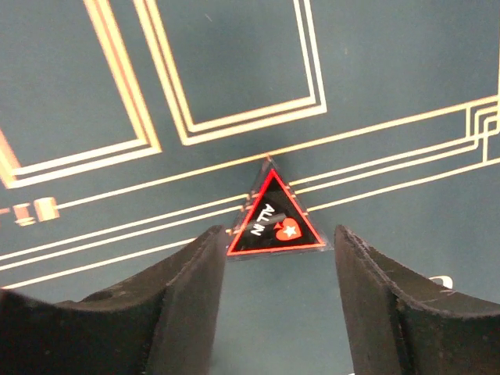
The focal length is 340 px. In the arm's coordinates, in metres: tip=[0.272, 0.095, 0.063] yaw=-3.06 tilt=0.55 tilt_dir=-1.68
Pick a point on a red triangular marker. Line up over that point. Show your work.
Red triangular marker: at (275, 230)
Going straight down, the gripper lands at: (269, 215)
Gap right in the picture: about 0.003 m
Gap up in the picture: about -0.010 m
Picture right, in the arm's axes = (cos(yaw), sin(yaw)) = (cos(-3.06), sin(-3.06)) = (-0.997, -0.082)
Picture up, in the arm's axes = (-sin(yaw), cos(yaw)) = (0.082, -0.997)
Move = gap right * picture right + gap up * picture up = 0.003 * (-0.997, -0.082) + (-0.010) * (0.082, -0.997) = (-0.004, 0.010) m
Target = tip + move = (0.272, 0.095) + (-0.004, 0.010) = (0.268, 0.105) m
Distance to move = sqrt((-0.004)^2 + 0.010^2) = 0.011 m
Lined up to begin with (within 0.02 m)? 0.011 < 0.02, so yes
